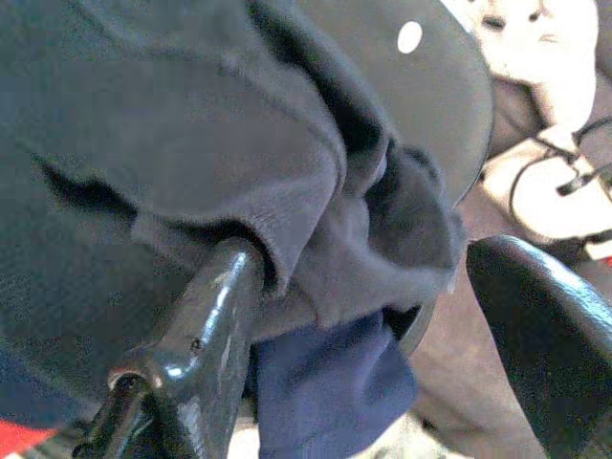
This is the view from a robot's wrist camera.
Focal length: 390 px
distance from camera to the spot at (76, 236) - 4.3 in
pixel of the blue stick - Blue stick not visible
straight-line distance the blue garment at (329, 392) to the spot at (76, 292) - 4.4 in
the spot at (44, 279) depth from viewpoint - 4.1 in
